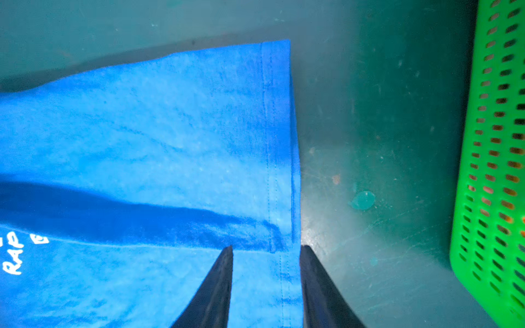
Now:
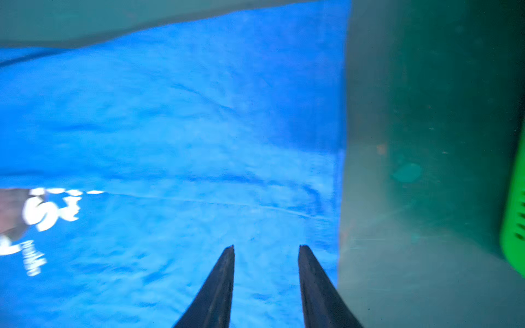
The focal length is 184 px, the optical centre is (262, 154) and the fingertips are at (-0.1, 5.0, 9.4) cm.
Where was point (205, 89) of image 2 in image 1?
[152, 131]
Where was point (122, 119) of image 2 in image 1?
[64, 164]
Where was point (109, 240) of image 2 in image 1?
[62, 291]
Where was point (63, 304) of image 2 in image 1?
out of view
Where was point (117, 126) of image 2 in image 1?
[59, 172]
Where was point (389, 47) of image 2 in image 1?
[335, 83]
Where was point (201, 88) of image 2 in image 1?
[148, 130]
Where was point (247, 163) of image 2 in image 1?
[201, 201]
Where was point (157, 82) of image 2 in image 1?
[99, 126]
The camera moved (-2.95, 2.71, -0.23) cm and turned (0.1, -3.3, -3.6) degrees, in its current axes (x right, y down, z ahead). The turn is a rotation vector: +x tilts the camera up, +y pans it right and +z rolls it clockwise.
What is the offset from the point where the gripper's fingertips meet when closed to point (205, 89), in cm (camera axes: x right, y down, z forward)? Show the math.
Same point in image 1: (152, 131)
Lens distortion: small
Without the rotation = (152, 131) rotated by (-0.1, 3.3, 3.6) degrees = (168, 126)
Disparity in x = 168 - 205 = -37 px
Pixels from centre = 168 - 262 = -94 px
Depth = (focal length * move right - pixels from centre * move ahead) / disparity = (184 * (-2.95) - (-94) * (-0.23)) / (-37) = (-542.8 - 21.62) / (-37) = -564.42 / (-37) = 15.3 cm
Right of the camera: about -4.7 cm
Down from the camera: about -5.1 cm
From the fingertips = (right, down, depth) - fingertips = (-4.7, -5.1, 15.3) - (-0.1, 5.0, 9.4) = (-4.6, -10.1, 5.9) cm
Between the fingers? no
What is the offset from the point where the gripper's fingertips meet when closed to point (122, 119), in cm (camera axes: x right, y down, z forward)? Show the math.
Same point in image 1: (64, 164)
Lens distortion: small
Without the rotation = (64, 164) rotated by (-0.1, 3.3, 3.6) degrees = (85, 152)
Disparity in x = 85 - 122 = -37 px
Pixels from centre = 85 - 262 = -177 px
Depth = (focal length * move right - pixels from centre * move ahead) / disparity = (184 * (-2.95) - (-177) * (-0.23)) / (-37) = (-542.8 - 40.71) / (-37) = -583.51 / (-37) = 15.8 cm
Right of the camera: about -12.1 cm
Down from the camera: about -2.8 cm
From the fingertips = (right, down, depth) - fingertips = (-12.1, -2.8, 15.8) - (-0.1, 5.0, 9.4) = (-12.0, -7.8, 6.4) cm
Between the fingers? no
